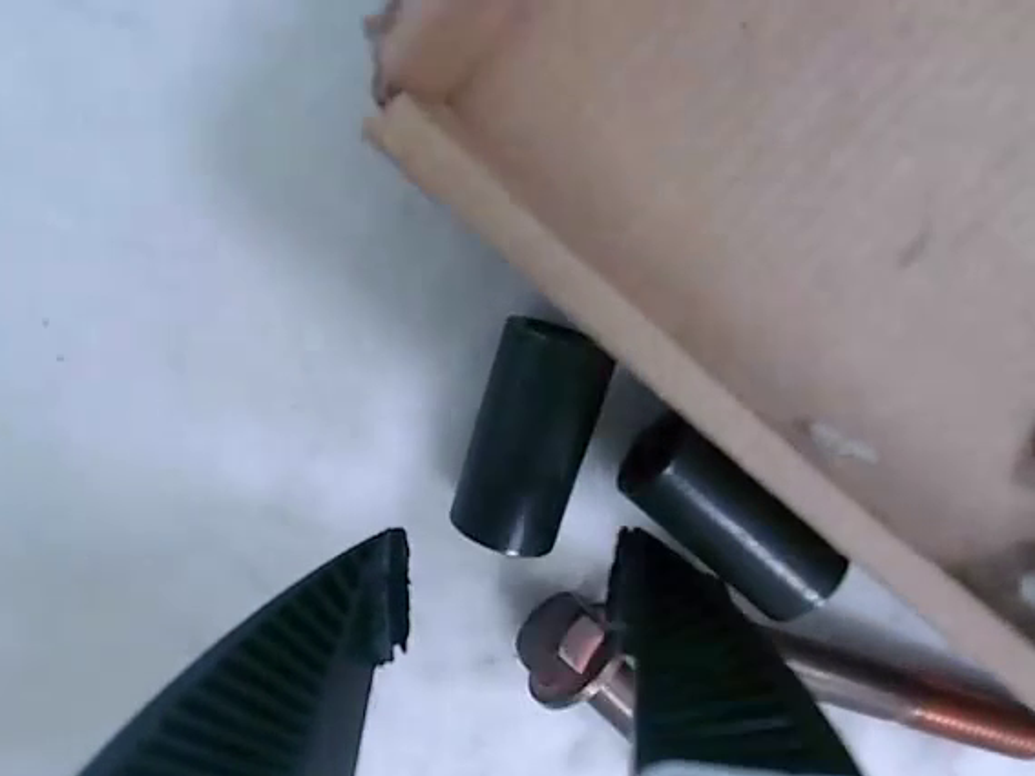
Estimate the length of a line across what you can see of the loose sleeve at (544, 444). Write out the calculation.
Actual size ≈ 2.0 cm
Edge pixels: (476, 421), (583, 457)
Apparent size = √((583 − 476)² + (457 − 421)²) = 113 px
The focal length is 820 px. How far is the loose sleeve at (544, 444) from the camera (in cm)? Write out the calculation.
Depth = focal length × actual size ÷ apparent size = 820 × 2.0 ÷ 113 = 14.5 cm
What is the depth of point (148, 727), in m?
0.088
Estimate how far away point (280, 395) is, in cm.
15.8
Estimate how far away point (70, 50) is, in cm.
14.4
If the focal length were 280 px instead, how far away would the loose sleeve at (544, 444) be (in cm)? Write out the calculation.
Depth = focal length × actual size ÷ apparent size = 280 × 2.0 ÷ 113 = 5.0 cm
